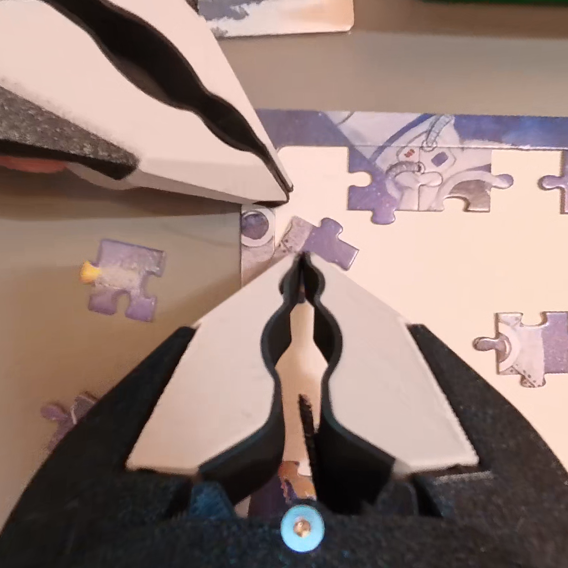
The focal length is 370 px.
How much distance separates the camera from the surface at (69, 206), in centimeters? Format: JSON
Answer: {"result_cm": 16.4}
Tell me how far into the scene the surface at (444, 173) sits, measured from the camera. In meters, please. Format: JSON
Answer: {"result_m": 0.157}
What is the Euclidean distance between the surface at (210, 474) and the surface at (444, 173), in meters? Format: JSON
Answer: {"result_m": 0.149}
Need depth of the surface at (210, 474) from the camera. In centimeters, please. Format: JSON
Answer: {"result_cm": 6.3}
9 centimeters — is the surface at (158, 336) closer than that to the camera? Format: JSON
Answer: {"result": false}
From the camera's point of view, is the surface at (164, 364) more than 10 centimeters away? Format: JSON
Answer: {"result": false}
